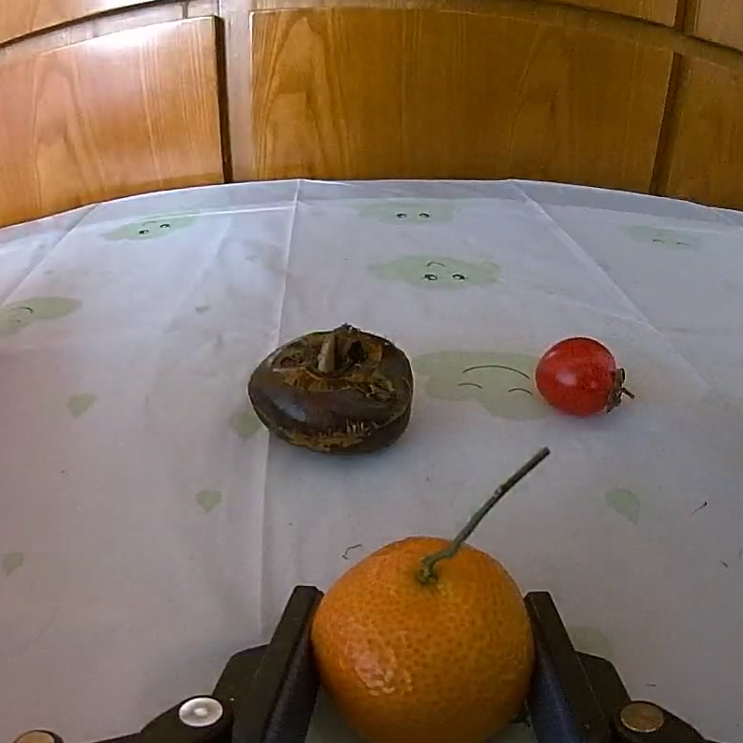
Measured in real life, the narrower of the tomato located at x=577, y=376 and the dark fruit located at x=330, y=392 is the tomato.
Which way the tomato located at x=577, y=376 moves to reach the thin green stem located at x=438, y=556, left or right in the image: left.
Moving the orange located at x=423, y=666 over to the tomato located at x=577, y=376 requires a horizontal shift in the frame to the right.
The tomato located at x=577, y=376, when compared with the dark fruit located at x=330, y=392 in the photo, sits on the right.
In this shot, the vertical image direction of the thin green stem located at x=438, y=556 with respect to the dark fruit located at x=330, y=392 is down.
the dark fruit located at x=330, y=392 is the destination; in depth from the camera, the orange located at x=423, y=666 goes farther
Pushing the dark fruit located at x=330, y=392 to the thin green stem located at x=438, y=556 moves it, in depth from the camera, closer
